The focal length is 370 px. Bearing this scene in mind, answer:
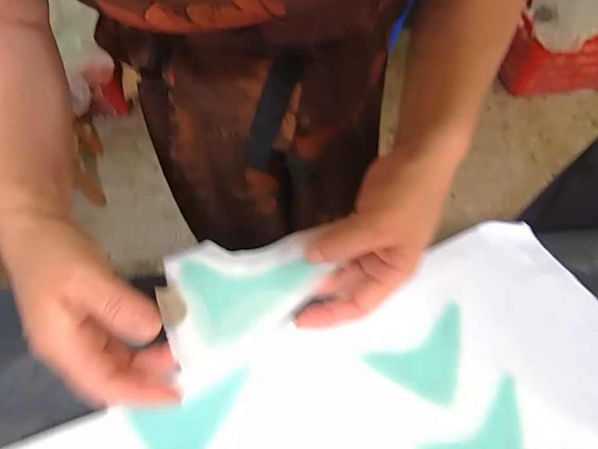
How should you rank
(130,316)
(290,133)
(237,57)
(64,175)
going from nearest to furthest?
(130,316) < (64,175) < (237,57) < (290,133)

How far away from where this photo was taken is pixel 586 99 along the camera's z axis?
174.3 cm

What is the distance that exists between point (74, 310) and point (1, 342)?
194 mm

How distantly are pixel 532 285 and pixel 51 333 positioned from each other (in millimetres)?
423

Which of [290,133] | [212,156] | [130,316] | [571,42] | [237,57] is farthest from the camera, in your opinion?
[571,42]

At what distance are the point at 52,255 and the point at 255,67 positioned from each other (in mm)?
256

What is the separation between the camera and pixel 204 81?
0.40 meters

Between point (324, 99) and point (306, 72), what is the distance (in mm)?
35

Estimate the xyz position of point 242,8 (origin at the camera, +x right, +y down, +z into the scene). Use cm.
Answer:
(-3.5, -13.7, 23.2)

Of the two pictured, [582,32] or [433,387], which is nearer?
[433,387]

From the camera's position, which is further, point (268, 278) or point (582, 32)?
point (582, 32)

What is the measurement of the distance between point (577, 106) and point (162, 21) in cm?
214.0

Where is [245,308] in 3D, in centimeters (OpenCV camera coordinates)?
(-3.5, 5.7, 25.6)

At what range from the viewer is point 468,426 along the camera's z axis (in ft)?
1.04

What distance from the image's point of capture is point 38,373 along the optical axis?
360mm

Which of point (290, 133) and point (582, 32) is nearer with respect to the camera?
point (290, 133)

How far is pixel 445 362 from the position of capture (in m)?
0.35

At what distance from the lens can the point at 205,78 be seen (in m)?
0.40

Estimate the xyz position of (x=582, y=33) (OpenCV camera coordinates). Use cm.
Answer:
(121.6, -81.9, 144.0)

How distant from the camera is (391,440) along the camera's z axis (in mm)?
318

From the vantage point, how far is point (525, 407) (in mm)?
323

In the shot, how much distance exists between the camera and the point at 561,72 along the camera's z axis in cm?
161.7

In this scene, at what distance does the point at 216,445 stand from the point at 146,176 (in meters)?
1.32
